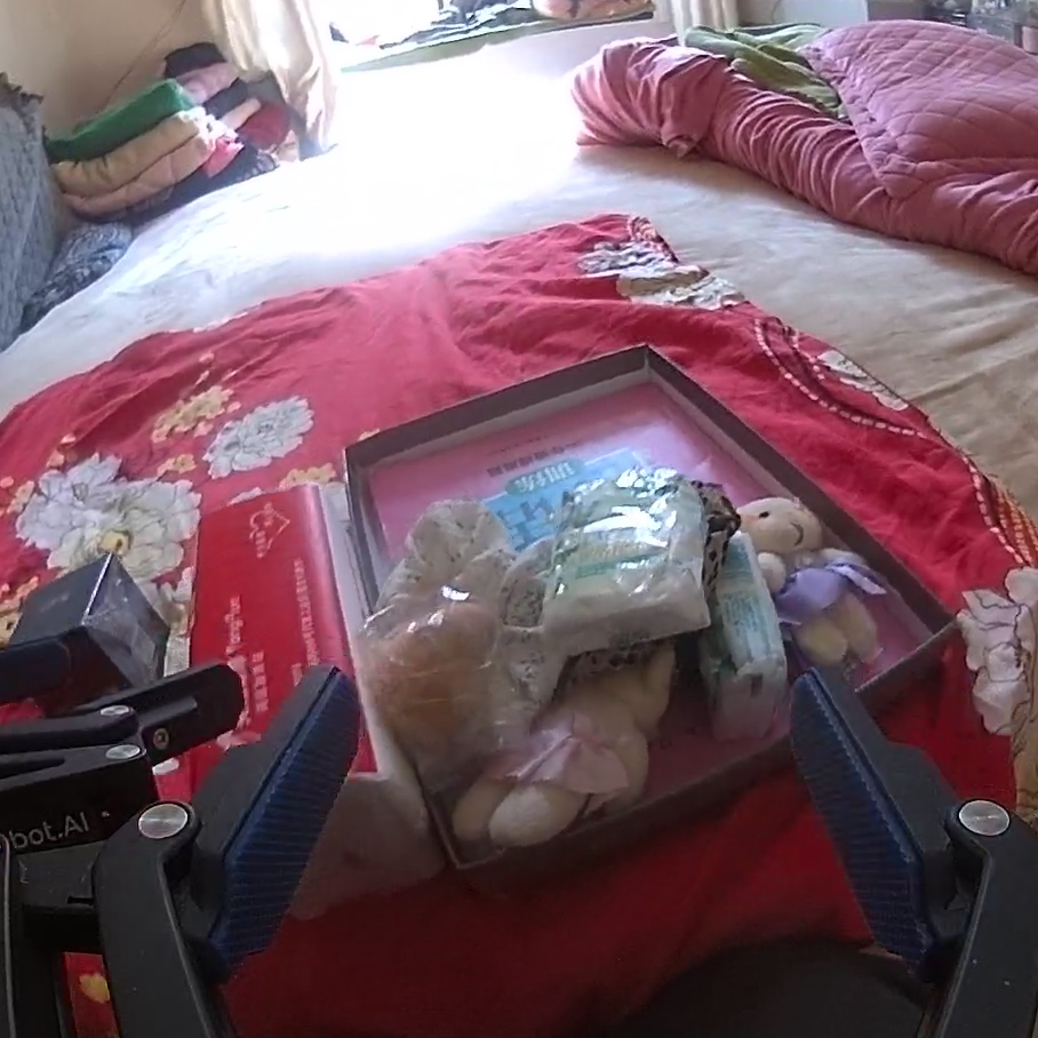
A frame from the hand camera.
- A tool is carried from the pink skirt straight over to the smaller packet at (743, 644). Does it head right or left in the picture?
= right
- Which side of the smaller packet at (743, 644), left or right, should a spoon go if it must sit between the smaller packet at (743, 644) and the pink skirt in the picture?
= left
